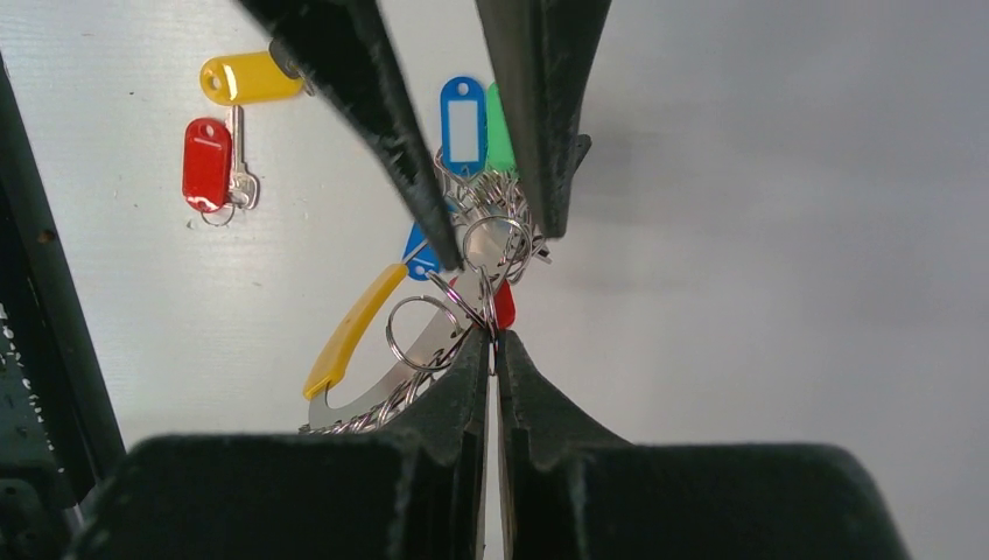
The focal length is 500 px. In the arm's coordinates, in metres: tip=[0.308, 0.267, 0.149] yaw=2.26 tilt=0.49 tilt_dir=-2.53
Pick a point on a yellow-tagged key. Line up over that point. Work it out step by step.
Yellow-tagged key: at (242, 78)
Going straight down, the gripper lands at: (483, 212)
Gap right in the picture ≈ -0.116 m
Gap up in the picture ≈ 0.070 m
Picture right, in the arm's axes = (cos(yaw), sin(yaw)) = (cos(2.26), sin(2.26)) = (-0.636, 0.772)
Picture up, in the arm's axes = (-sin(yaw), cos(yaw)) = (-0.772, -0.636)
Move = gap right × picture right + gap up × picture up = -0.116 × (-0.636, 0.772) + 0.070 × (-0.772, -0.636) = (0.020, -0.134) m
Target = tip + move = (0.308, 0.267) + (0.020, -0.134) = (0.328, 0.133) m
Length of the move = √(0.020² + (-0.134)²) = 0.135 m
Lined up before the move (within 0.02 m)? 0.135 ≥ 0.02, so no
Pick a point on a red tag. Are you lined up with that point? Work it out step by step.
Red tag: at (208, 134)
Going straight down, the gripper lands at: (483, 212)
Gap right in the picture ≈ -0.139 m
Gap up in the picture ≈ 0.043 m
Picture right, in the arm's axes = (cos(yaw), sin(yaw)) = (cos(2.26), sin(2.26)) = (-0.636, 0.772)
Picture up, in the arm's axes = (-sin(yaw), cos(yaw)) = (-0.772, -0.636)
Move = gap right × picture right + gap up × picture up = -0.139 × (-0.636, 0.772) + 0.043 × (-0.772, -0.636) = (0.055, -0.135) m
Target = tip + move = (0.308, 0.267) + (0.055, -0.135) = (0.363, 0.132) m
Length of the move = √(0.055² + (-0.135)²) = 0.146 m
Lined up (within 0.02 m)? 0.146 ≥ 0.02, so no
